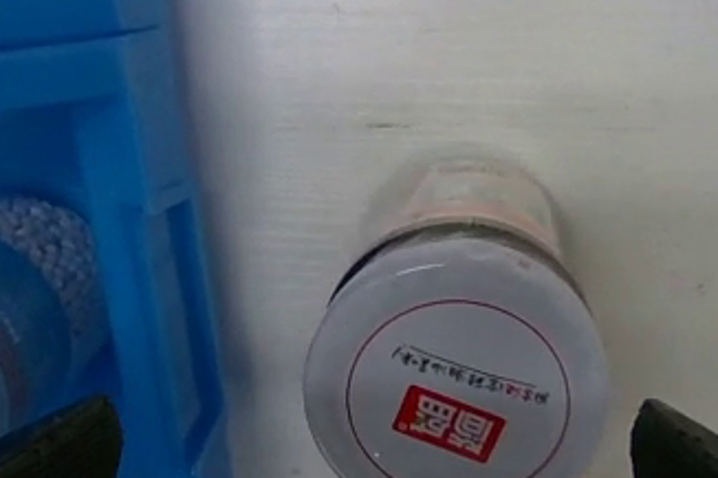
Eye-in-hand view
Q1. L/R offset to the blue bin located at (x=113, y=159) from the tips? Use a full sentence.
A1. Compared with the fingertips, the blue bin located at (x=113, y=159) sits off to the side by 2.5 inches to the left.

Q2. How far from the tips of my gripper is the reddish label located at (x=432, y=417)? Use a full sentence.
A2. Measured from the fingertips, the reddish label located at (x=432, y=417) is 1.0 inches away.

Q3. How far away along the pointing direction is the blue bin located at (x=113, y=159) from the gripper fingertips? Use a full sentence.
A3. In the gripper's forward direction, the gap from the tips to the blue bin located at (x=113, y=159) measures 2.8 inches.

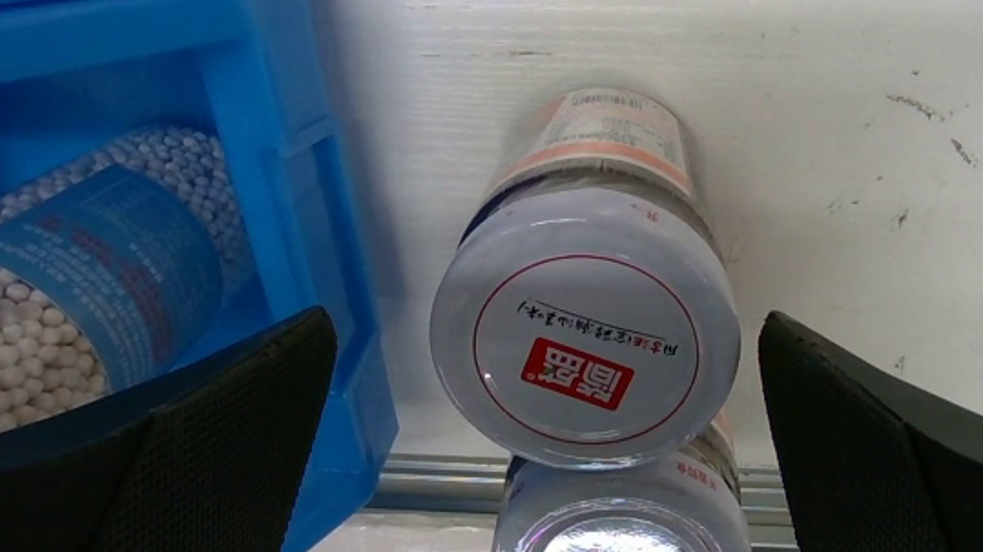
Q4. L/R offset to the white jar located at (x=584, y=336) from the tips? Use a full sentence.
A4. Compared with the fingertips, the white jar located at (x=584, y=336) sits off to the side by 0.3 inches to the right.

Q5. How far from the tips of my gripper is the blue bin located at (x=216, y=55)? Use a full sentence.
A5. Measured from the fingertips, the blue bin located at (x=216, y=55) is 3.7 inches away.

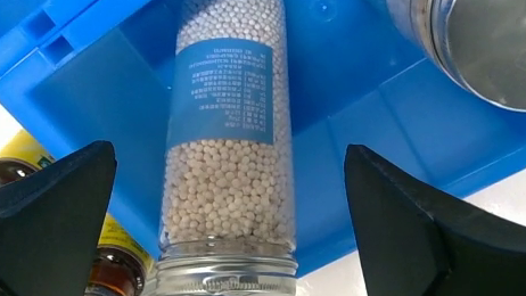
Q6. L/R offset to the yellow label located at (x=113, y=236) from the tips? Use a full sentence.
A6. Compared with the fingertips, the yellow label located at (x=113, y=236) sits off to the side by 2.4 inches to the left.

